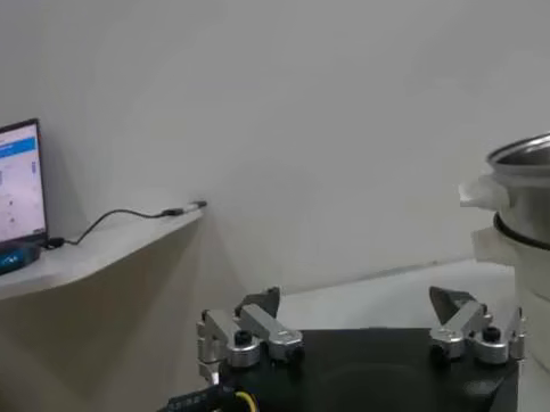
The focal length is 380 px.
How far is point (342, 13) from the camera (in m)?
0.644
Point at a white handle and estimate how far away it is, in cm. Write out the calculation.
Location: (483, 194)
Edges: (459, 192), (507, 192)
Span in the image = 507 − 459 = 48 px
Real span ≈ 4.7 cm
Distance = focal length × real span ÷ span in the image = 380 × 4.7 ÷ 48 = 37.2 cm
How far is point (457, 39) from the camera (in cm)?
63.4
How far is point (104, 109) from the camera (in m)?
0.717
